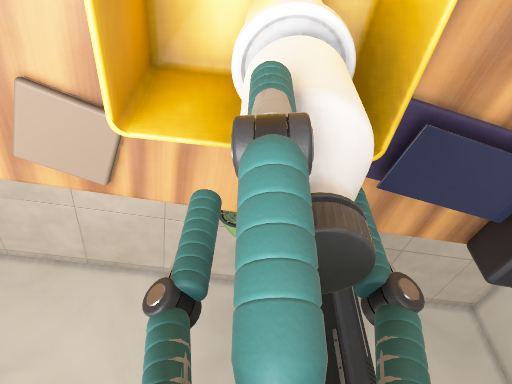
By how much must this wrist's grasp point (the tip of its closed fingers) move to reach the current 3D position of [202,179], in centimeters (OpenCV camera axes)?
(-5.7, -0.7, 19.1)

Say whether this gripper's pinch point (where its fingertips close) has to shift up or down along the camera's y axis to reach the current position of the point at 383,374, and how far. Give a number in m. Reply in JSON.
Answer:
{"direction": "down", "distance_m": 0.053}

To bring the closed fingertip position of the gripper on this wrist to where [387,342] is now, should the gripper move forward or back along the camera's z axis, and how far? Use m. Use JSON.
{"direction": "back", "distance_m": 0.033}

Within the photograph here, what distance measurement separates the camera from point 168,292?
0.113 m

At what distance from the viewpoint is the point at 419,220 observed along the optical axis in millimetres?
361

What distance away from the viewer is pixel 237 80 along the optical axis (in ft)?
0.601

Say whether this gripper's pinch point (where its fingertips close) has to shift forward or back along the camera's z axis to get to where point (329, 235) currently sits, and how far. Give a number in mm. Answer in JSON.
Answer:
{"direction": "back", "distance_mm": 47}

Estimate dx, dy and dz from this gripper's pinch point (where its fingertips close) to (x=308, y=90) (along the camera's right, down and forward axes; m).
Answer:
(0.010, -0.030, -0.017)

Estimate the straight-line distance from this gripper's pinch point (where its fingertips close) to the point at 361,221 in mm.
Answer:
47

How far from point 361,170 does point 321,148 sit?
0.059 ft

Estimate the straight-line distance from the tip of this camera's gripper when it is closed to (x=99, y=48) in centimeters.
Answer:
9.9

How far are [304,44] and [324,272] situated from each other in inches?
3.90

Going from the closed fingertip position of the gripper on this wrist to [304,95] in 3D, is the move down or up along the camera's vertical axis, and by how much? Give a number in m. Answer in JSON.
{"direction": "up", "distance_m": 0.028}

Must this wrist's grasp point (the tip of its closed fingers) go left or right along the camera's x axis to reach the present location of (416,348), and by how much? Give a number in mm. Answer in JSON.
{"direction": "right", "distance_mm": 37}

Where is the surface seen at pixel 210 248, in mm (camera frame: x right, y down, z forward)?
(-17, 21, 131)

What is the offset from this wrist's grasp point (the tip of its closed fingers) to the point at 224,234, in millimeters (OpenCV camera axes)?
(-146, 191, 1390)

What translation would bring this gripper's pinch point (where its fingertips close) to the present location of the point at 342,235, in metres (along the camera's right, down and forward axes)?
(0.014, 0.015, -0.047)

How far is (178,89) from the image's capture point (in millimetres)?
222

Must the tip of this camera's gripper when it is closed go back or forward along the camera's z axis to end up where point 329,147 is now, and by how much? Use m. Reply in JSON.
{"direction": "back", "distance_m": 0.025}

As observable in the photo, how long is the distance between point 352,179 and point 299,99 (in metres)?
0.031
